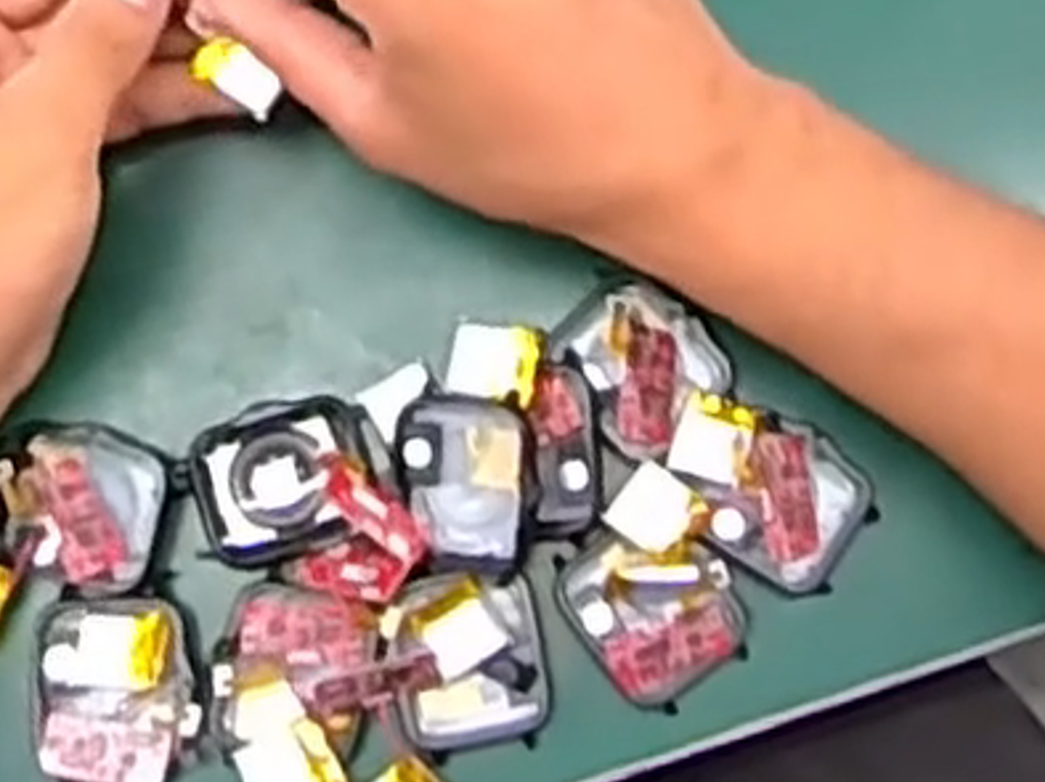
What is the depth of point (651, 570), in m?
0.45
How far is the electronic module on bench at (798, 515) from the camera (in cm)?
47.1
